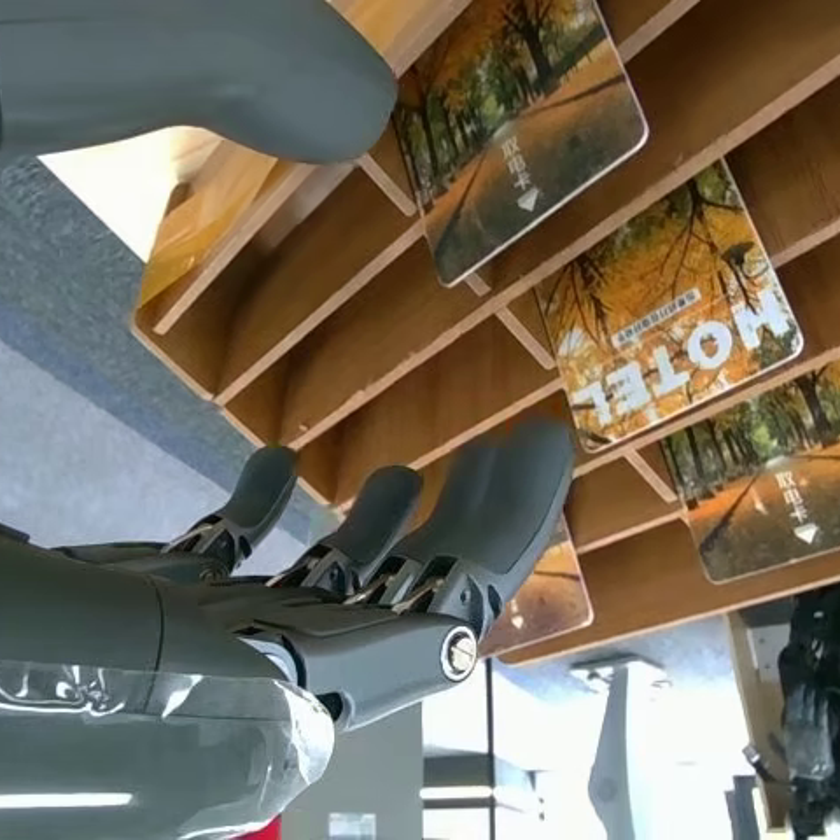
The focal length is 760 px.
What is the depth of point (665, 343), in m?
0.145
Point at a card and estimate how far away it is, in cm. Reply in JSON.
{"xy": [667, 315], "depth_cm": 14.5}
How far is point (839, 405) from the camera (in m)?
0.151
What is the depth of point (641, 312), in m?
0.150
